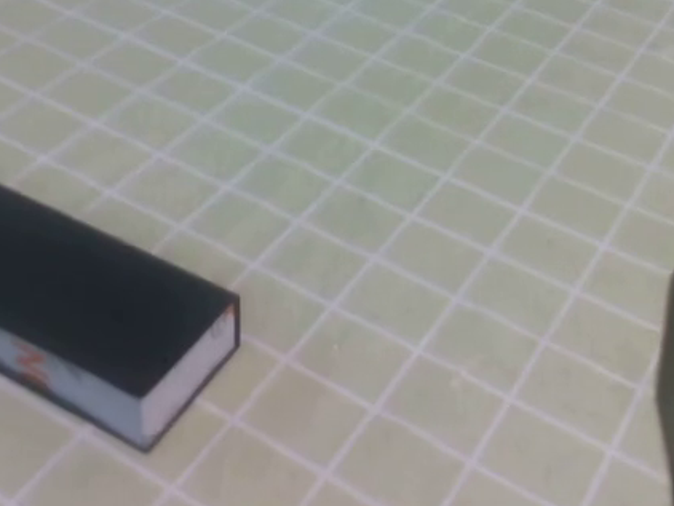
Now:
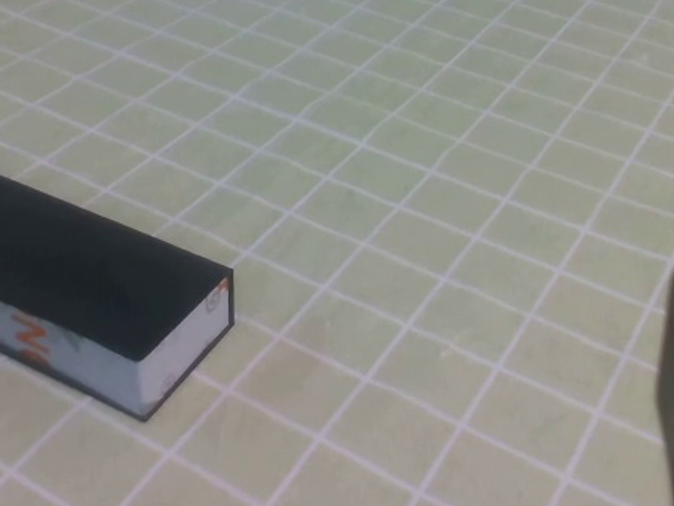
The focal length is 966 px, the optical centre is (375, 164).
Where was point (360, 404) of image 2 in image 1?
[367, 437]
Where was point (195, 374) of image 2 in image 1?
[199, 400]
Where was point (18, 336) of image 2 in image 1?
[18, 359]
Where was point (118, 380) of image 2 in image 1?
[120, 410]
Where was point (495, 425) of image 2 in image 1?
[506, 463]
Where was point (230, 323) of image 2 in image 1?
[236, 344]
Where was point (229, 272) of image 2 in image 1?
[235, 297]
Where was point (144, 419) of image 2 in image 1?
[147, 450]
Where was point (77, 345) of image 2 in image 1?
[78, 374]
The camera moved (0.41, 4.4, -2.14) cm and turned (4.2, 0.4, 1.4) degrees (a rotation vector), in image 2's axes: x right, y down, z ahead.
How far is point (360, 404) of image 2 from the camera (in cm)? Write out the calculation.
Same point in image 1: (367, 437)
Lens distortion: small
With the camera's turn undone = (367, 437) rotated by (-4.2, -0.4, -1.4) degrees = (368, 515)
Disparity in y = 515 - 404 = 111 px
Pixels from centre = 515 - 164 = 351 px
Depth = (focal length * move down - pixels from centre * move ahead) / disparity = (966 * 4.4 - 351 * (-2.14)) / 111 = (4250.4 - (-751.14)) / 111 = 5001.54 / 111 = 45.1 cm
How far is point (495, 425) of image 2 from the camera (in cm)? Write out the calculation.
Same point in image 1: (506, 463)
Lens distortion: small
With the camera's turn undone = (506, 463) rotated by (-4.2, -0.4, -1.4) degrees = (511, 539)
Disparity in y = 539 - 425 = 114 px
Pixels from centre = 539 - 164 = 375 px
Depth = (focal length * move down - pixels from centre * move ahead) / disparity = (966 * 4.4 - 375 * (-2.14)) / 114 = (4250.4 - (-802.5)) / 114 = 5052.9 / 114 = 44.3 cm
